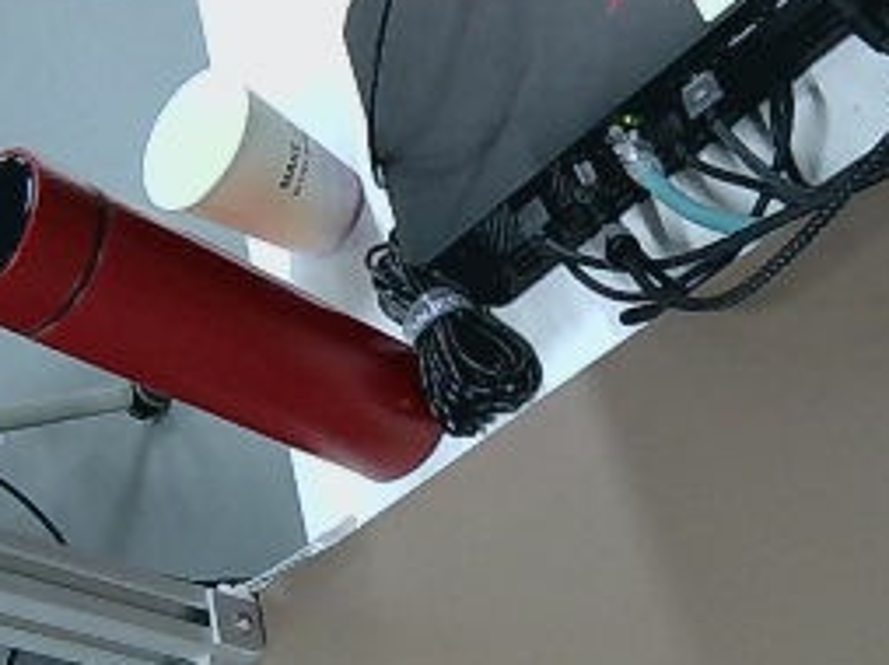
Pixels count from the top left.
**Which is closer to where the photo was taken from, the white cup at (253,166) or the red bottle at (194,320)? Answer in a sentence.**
In the comparison between the white cup at (253,166) and the red bottle at (194,320), the closer to the camera is the red bottle.

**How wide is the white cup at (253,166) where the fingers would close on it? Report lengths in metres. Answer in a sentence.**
To grasp the white cup at (253,166), the gripper must open about 0.061 m.

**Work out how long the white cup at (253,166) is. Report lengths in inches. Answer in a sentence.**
The maximum extent of the white cup at (253,166) is roughly 4.2 in.

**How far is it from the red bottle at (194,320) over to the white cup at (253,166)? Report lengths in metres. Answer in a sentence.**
The white cup at (253,166) lies at a distance from the red bottle at (194,320) of about 0.154 m.

